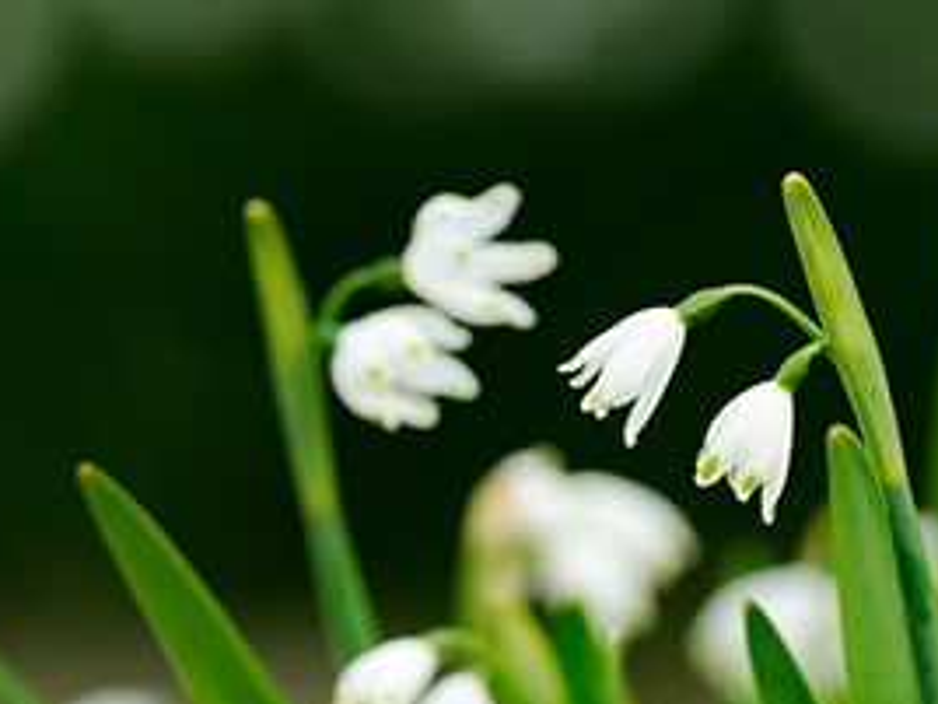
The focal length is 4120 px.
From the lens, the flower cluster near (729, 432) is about 599mm away.
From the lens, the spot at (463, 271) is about 654mm away.
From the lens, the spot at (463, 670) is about 678mm away.
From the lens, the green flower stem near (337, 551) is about 705mm away.
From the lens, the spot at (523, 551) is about 778mm away.
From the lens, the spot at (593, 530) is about 782mm away.
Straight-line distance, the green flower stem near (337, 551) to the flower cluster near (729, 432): 123mm.
